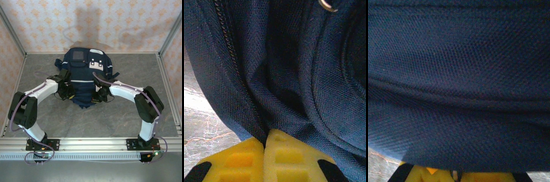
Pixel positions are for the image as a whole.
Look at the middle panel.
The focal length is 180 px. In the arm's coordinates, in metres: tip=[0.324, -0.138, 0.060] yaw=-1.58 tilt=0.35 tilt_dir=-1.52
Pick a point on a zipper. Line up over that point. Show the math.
Zipper: at (226, 34)
Spot straight below the gripper: (260, 131)
Gap right in the image ≈ -0.010 m
Gap up in the image ≈ 0.052 m
Image right, in the arm's axes = (cos(yaw), sin(yaw)) = (cos(-1.58), sin(-1.58)) = (-0.009, -1.000)
Image up, in the arm's axes = (-sin(yaw), cos(yaw)) = (1.000, -0.009)
Move = gap right × image right + gap up × image up = -0.010 × (-0.009, -1.000) + 0.052 × (1.000, -0.009) = (0.052, 0.010) m
New position = tip + move = (0.324, -0.138) + (0.052, 0.010) = (0.376, -0.128) m
Length of the move = √(0.052² + 0.010²) = 0.053 m
Lined up before moving (within 0.02 m)? 0.053 ≥ 0.02, so no
